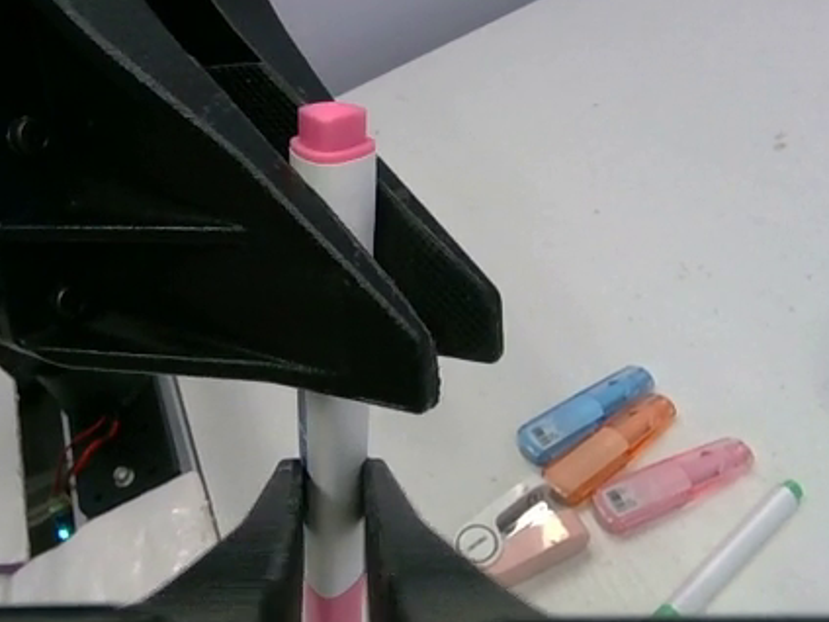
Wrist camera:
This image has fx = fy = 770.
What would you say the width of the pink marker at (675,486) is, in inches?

approx. 1 in

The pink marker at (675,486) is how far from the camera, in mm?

approx. 395 mm

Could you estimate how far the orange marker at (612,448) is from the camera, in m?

approx. 0.42 m

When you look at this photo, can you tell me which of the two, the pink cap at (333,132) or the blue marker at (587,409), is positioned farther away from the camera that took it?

the blue marker

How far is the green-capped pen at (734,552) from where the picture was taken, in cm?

approx. 37 cm

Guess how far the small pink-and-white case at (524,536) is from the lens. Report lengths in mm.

approx. 390 mm

